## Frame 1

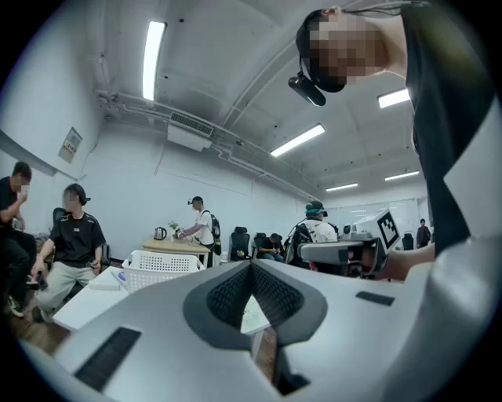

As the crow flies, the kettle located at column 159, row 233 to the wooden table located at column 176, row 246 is 0.5 metres.
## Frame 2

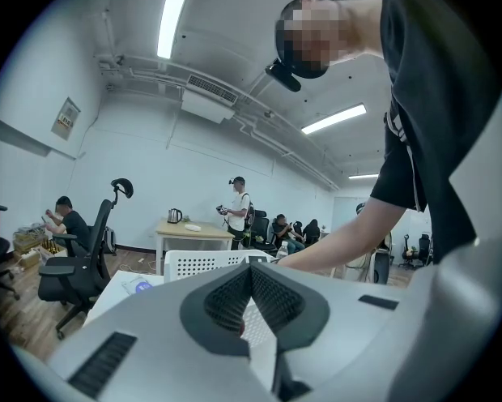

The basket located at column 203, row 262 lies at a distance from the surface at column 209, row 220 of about 2.3 metres.
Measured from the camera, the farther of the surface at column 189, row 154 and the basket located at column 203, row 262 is the surface at column 189, row 154.
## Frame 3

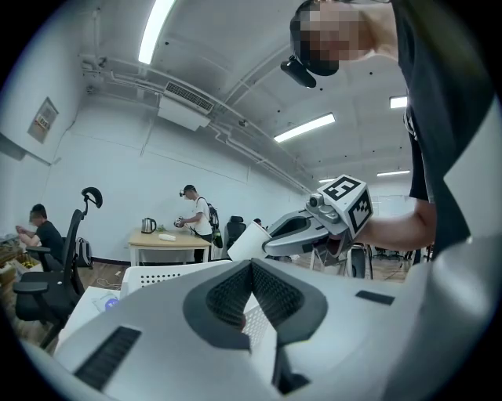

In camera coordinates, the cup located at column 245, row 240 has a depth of 0.2 metres.
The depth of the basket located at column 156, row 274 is 0.3 metres.
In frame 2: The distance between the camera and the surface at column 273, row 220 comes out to 3.5 metres.
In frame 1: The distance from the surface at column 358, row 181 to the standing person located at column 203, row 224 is 6.4 metres.
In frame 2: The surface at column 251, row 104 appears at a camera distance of 2.4 metres.
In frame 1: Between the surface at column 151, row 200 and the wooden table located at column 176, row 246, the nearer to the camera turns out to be the wooden table located at column 176, row 246.
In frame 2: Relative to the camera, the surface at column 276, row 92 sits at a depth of 2.1 metres.
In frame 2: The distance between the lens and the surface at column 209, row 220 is 2.6 metres.
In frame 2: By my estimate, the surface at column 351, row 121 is 2.3 metres from the camera.
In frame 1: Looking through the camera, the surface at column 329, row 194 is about 5.2 metres away.
